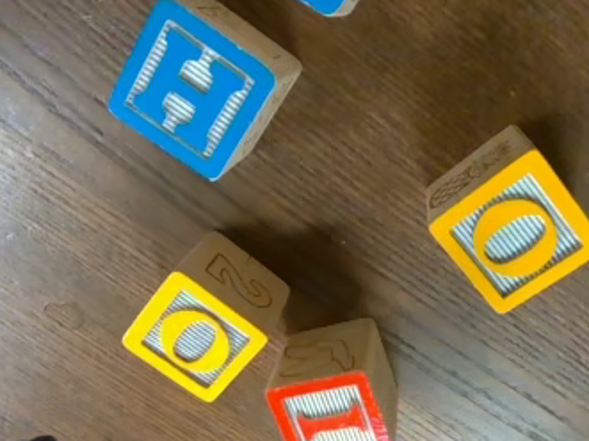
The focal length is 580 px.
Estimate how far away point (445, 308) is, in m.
0.176
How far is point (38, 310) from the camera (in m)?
0.191
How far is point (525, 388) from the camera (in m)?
0.184
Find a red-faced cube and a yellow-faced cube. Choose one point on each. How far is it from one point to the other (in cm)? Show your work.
Red-faced cube: pixel (333, 392), depth ≈ 15.6 cm
Yellow-faced cube: pixel (511, 228), depth ≈ 13.2 cm
Difference in the image plane ≈ 6.0 cm
Depth difference = 15.6 − 13.2 = 2.4 cm
Straight-line distance = √(difference in the image plane² + depth difference²) = √(6.0² + 2.4²) = 6.5 cm
